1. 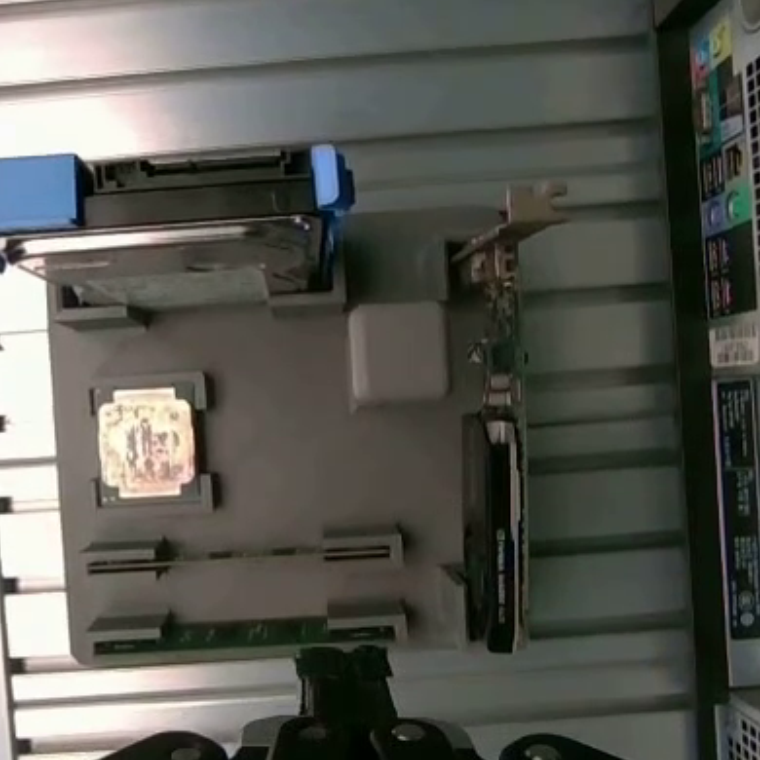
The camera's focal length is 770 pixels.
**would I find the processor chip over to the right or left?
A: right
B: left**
B

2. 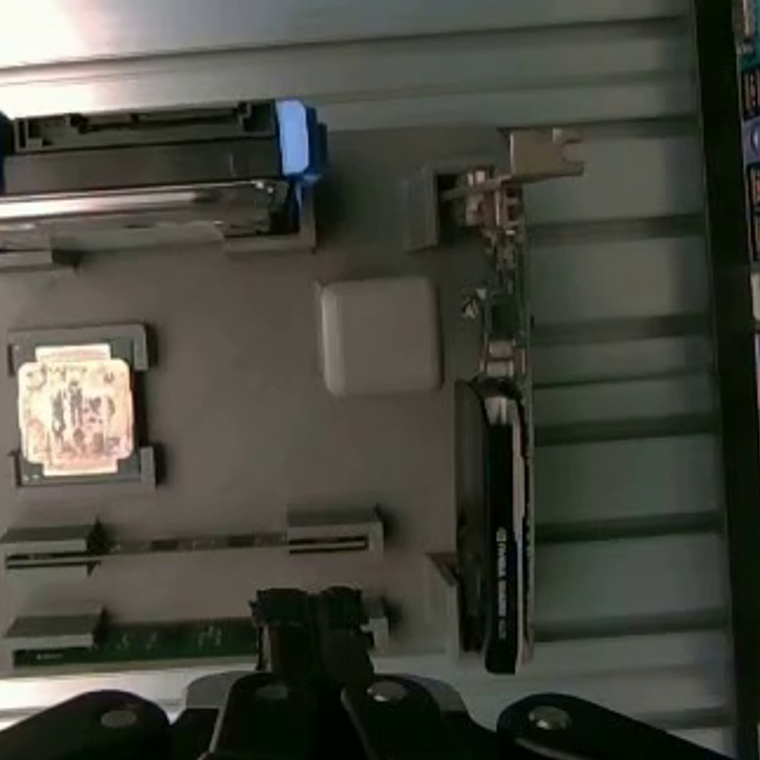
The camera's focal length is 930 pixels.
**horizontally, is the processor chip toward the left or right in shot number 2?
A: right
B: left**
B

